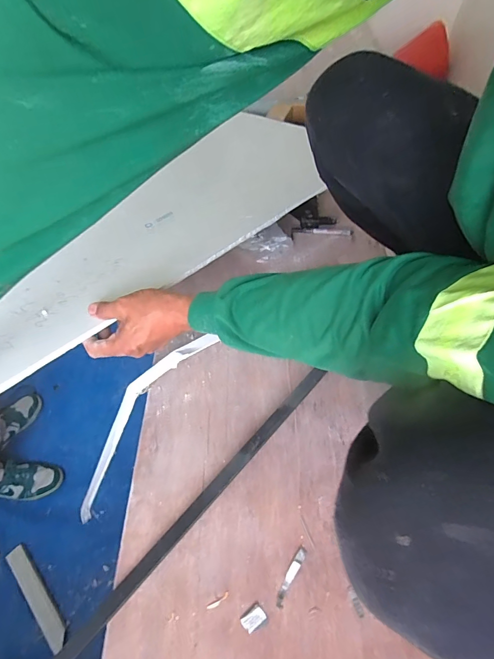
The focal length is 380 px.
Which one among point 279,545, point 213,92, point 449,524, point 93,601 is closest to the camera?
point 449,524

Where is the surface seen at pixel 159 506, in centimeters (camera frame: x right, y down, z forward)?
(-12.7, 25.8, 54.1)

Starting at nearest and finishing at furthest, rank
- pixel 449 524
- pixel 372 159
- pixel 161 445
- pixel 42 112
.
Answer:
pixel 449 524 < pixel 42 112 < pixel 372 159 < pixel 161 445

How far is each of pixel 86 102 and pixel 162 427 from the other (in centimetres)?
49.9

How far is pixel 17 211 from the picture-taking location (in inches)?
8.74

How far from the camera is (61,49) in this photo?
17.3cm

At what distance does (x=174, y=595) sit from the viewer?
0.477 metres

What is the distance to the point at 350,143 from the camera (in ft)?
1.440

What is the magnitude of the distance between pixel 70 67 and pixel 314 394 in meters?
0.550

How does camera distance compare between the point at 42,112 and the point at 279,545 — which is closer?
the point at 42,112

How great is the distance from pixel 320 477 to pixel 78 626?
3.004 ft

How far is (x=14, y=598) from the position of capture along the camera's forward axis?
3.473ft

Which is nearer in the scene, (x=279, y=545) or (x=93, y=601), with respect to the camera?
(x=279, y=545)

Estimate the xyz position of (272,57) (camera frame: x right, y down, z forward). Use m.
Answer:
(0.014, -0.147, 0.210)

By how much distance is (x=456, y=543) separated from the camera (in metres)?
0.159

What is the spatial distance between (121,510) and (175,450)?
0.770 m

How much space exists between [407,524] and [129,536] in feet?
1.531

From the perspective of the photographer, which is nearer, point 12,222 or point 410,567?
point 410,567

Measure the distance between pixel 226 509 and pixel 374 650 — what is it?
23.9 cm

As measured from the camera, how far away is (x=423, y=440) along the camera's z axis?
0.673 ft

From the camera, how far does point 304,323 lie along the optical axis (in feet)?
1.206

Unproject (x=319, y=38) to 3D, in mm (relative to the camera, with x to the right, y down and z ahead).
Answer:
(40, -160, 215)

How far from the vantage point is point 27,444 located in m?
1.268
